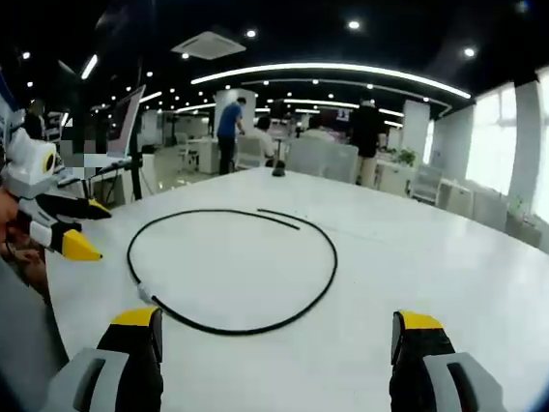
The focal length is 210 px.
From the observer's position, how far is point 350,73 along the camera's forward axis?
4.20 metres

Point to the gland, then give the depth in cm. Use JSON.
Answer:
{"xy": [146, 291], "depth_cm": 24.5}

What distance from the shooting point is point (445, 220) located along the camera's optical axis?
686mm

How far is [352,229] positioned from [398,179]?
2.98 m

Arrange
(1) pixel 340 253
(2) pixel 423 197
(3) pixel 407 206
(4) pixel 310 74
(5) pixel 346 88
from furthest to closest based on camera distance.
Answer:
(5) pixel 346 88, (4) pixel 310 74, (2) pixel 423 197, (3) pixel 407 206, (1) pixel 340 253

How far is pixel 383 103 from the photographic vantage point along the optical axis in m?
5.08

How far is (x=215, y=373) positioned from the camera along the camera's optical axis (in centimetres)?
15.4

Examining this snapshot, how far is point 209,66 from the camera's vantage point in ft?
12.69

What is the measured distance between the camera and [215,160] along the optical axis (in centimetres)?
414.2

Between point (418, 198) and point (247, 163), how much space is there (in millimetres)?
2809

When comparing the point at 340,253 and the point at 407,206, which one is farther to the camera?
the point at 407,206

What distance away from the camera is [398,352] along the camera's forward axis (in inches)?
2.60

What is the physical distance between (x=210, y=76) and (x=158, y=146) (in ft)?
8.11

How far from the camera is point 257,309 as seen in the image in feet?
0.83

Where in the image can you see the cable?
[333, 254]

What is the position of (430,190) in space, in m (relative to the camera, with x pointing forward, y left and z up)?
(2.591, -2.509, 0.289)

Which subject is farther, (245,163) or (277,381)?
(245,163)

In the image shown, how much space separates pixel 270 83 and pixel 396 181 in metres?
4.63

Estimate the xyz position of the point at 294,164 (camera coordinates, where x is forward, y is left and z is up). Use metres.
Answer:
(1.349, -0.133, 0.275)
